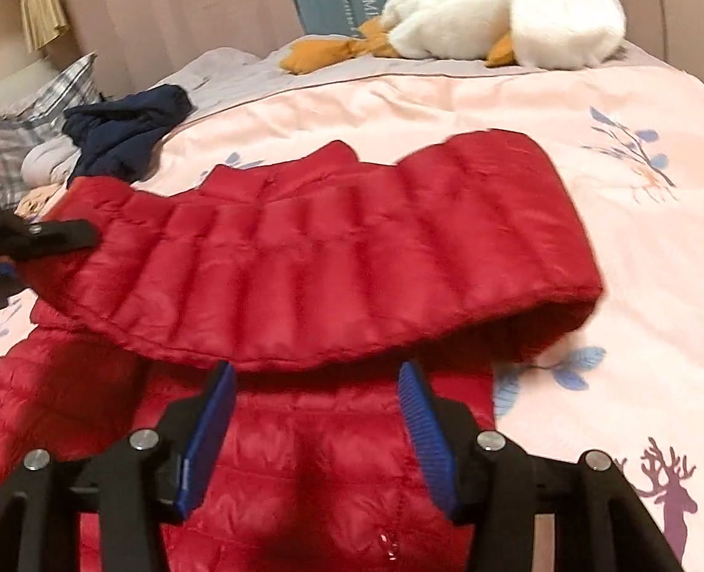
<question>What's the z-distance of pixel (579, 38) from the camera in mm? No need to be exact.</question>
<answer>441</answer>
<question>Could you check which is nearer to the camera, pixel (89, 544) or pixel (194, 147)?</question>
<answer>pixel (89, 544)</answer>
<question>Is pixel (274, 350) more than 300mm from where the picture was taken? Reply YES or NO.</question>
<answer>NO</answer>
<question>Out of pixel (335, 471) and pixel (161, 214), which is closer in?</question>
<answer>pixel (335, 471)</answer>
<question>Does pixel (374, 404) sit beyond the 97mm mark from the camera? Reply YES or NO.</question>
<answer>YES</answer>
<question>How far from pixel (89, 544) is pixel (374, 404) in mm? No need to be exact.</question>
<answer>166</answer>
